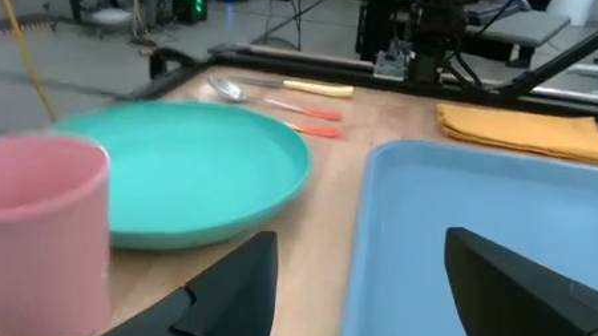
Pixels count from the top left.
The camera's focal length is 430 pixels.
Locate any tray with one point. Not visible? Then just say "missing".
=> (540, 217)
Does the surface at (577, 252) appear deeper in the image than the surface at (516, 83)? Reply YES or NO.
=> NO
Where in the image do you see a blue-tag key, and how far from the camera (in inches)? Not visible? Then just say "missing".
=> missing
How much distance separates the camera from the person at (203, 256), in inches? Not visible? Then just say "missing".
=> missing
